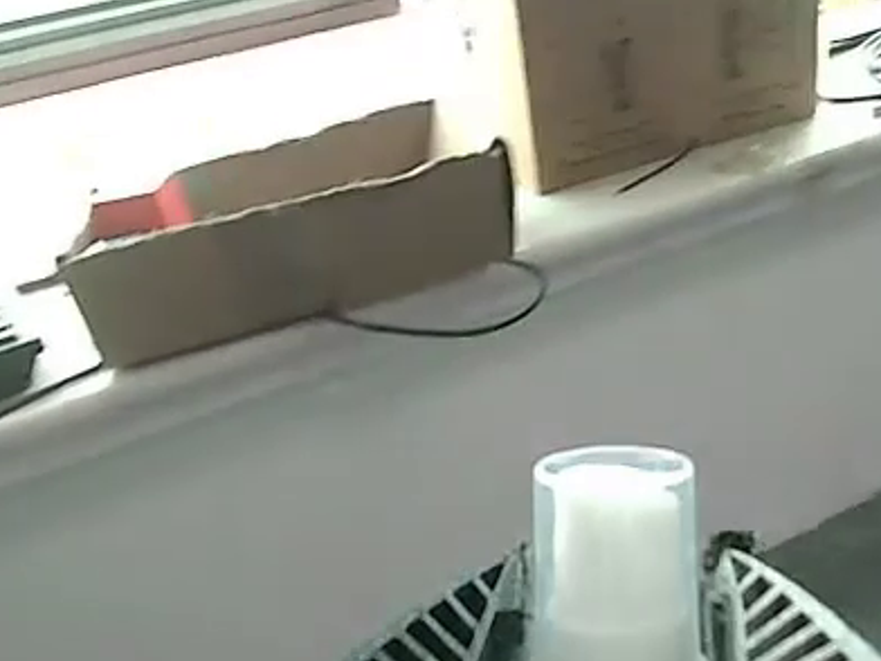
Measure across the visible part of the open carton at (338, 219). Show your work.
Real span ≈ 18.3 cm
Opposite edges: (75, 295), (509, 170)
Span in pixels = √((509 − 75)² + (295 − 170)²) = 452 px
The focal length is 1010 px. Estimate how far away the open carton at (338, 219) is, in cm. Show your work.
Depth = focal length × real span ÷ span in pixels = 1010 × 18.3 ÷ 452 = 40.9 cm
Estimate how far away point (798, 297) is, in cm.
61.1
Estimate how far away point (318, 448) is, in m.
0.50
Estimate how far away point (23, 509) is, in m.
0.45
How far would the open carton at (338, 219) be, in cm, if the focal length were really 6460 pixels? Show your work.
Depth = focal length × real span ÷ span in pixels = 6460 × 18.3 ÷ 452 = 261.5 cm
